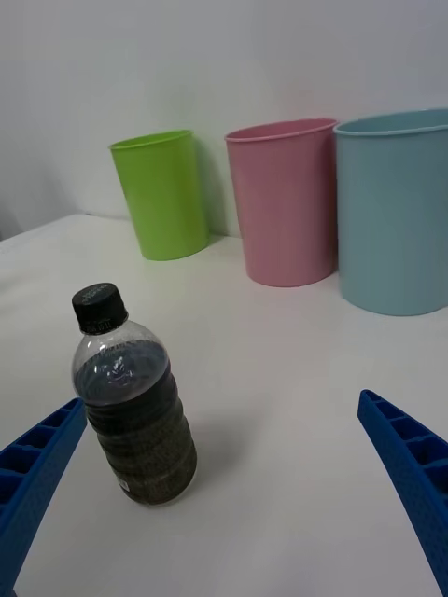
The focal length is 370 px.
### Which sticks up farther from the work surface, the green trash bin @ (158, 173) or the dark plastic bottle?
green trash bin

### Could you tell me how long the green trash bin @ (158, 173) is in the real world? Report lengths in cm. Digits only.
26.6

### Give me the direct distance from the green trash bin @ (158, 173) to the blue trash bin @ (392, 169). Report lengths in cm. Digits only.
40.4

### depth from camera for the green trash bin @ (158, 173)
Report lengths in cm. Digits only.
64.9

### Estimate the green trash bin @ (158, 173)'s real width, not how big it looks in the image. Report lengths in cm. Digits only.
13.8

